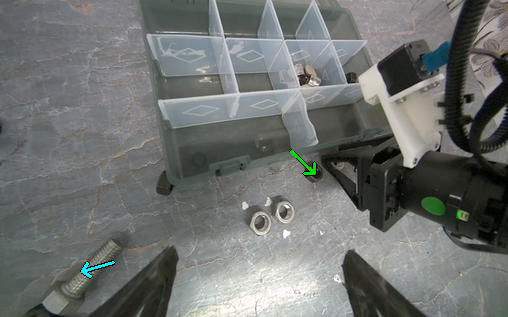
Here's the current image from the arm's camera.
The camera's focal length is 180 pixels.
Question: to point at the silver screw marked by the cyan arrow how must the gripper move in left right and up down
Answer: Left: 0.142 m / down: 0.054 m.

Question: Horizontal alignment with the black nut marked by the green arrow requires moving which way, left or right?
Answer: Right.

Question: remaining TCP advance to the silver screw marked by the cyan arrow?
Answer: 0.029 m.

